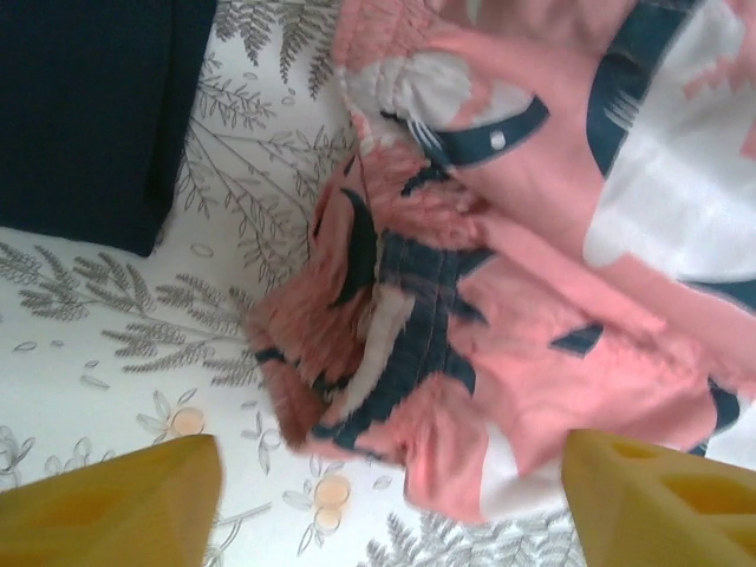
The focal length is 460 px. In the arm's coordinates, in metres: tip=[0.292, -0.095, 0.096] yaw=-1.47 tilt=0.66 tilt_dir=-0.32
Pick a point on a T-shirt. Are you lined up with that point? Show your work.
T-shirt: at (83, 119)
Spot straight below the gripper: (344, 422)
Gap right in the picture ≈ -0.080 m
Gap up in the picture ≈ 0.095 m
Picture right, in the arm's axes = (cos(yaw), sin(yaw)) = (cos(-1.47), sin(-1.47)) = (0.101, -0.995)
Picture up, in the arm's axes = (-sin(yaw), cos(yaw)) = (0.995, 0.101)
Move = gap right × picture right + gap up × picture up = -0.080 × (0.101, -0.995) + 0.095 × (0.995, 0.101) = (0.086, 0.089) m
Target = tip + move = (0.292, -0.095) + (0.086, 0.089) = (0.378, -0.006) m
Length of the move = √(0.086² + 0.089²) = 0.124 m
Lined up (within 0.02 m)? 0.124 ≥ 0.02, so no
